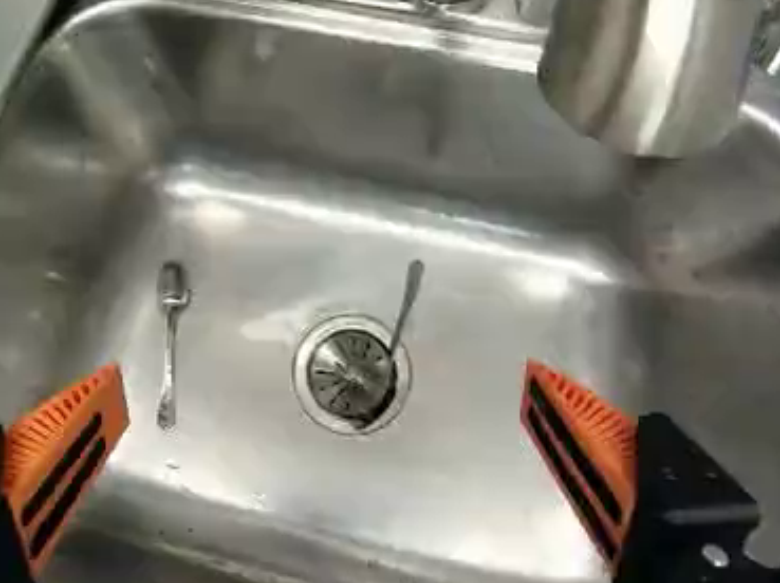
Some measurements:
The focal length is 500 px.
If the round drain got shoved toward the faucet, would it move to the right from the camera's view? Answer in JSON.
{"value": "yes"}

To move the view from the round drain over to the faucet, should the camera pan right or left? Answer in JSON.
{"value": "right"}

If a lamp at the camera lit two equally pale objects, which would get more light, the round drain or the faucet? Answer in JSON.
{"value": "the faucet"}

